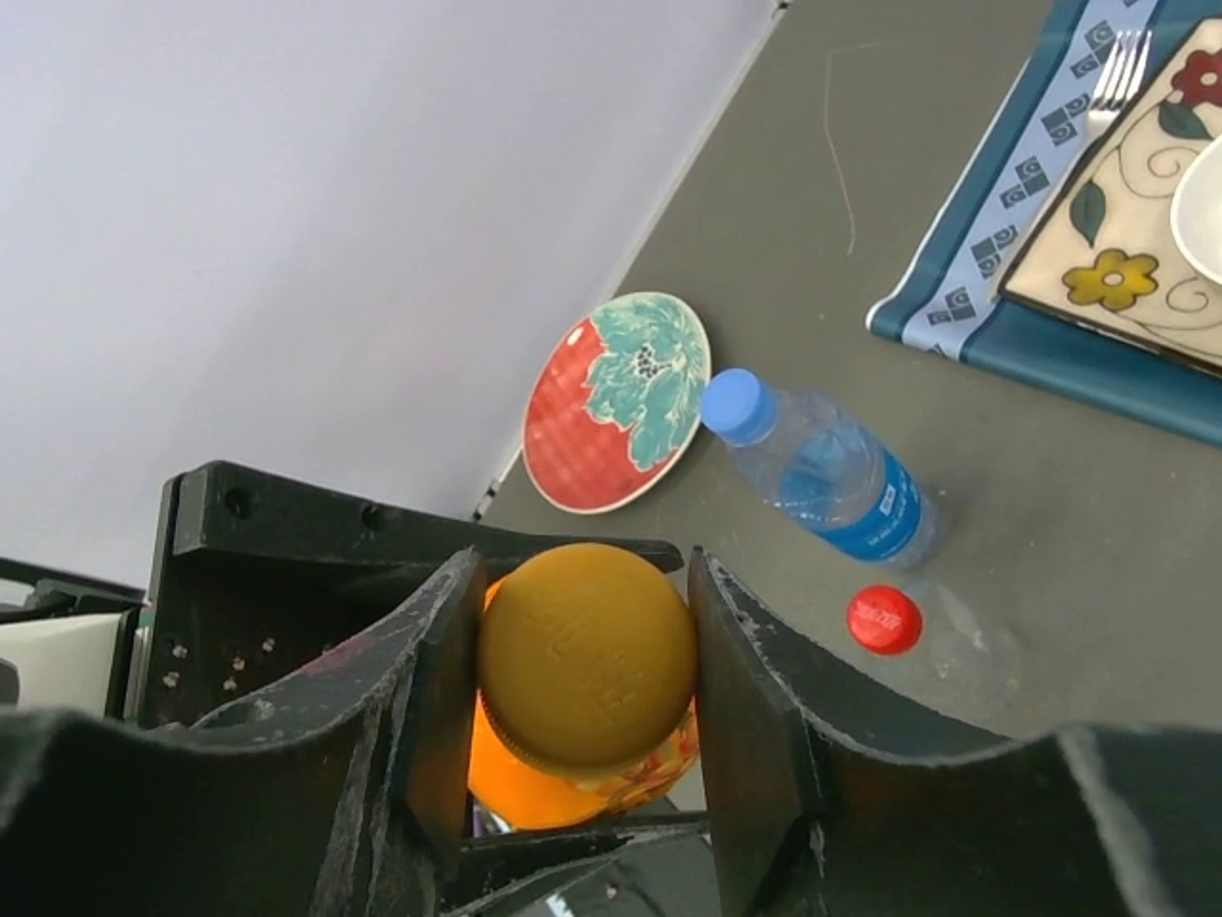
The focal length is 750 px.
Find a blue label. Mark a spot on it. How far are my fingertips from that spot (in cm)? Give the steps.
Where the fingertips would meet: pixel (592, 566), depth ≈ 14.9 cm
Blue label: pixel (888, 526), depth ≈ 42.4 cm
Ahead = object depth − fingertip depth = 42.4 − 14.9 = 27.5 cm
Right of the fingertips ≈ 16.2 cm
Down from the fingertips ≈ 1.5 cm
Total distance = √(ahead² + right² + down²) = √(27.5² + 16.2² + 1.5²) = 32.0 cm
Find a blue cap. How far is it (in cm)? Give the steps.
Pixel: (739, 402)
Opposite edges: (709, 385), (770, 431)
Size in the image = √((770 − 709)² + (431 − 385)²) = 76 px
Real size ≈ 3.6 cm
Distance from the camera = focal length × real size ÷ size in the image = 750 × 3.6 ÷ 76 = 35.5 cm
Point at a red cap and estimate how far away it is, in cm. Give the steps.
Pixel: (884, 619)
Opposite edges: (848, 619), (921, 619)
Size in the image = 921 − 848 = 73 px
Real size ≈ 3.1 cm
Distance from the camera = focal length × real size ÷ size in the image = 750 × 3.1 ÷ 73 = 31.8 cm
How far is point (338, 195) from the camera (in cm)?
64.9
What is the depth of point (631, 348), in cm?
71.2
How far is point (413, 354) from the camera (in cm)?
74.7
